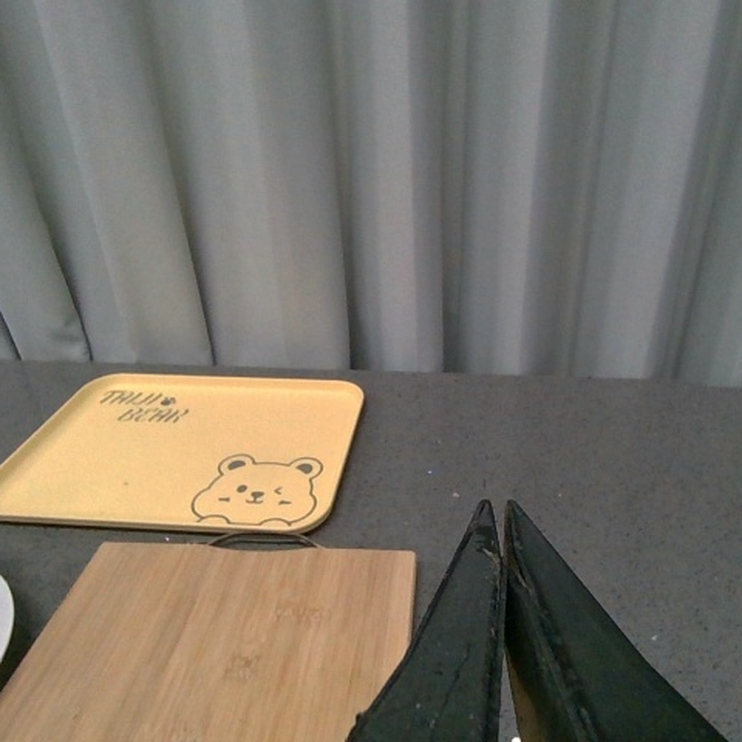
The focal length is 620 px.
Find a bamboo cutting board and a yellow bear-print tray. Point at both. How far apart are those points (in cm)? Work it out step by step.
Bamboo cutting board: at (180, 642), depth ≈ 38.8 cm
Yellow bear-print tray: at (218, 455), depth ≈ 57.7 cm
Offset in the image plane ≈ 10.3 cm
Depth offset = 57.7 - 38.8 = 18.9 cm
Straight-line distance = √(offset in the image plane² + depth offset²) = √(10.3² + 18.9²) = 21.5 cm
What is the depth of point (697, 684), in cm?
37.7
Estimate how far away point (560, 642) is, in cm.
6.9
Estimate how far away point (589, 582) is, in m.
0.446
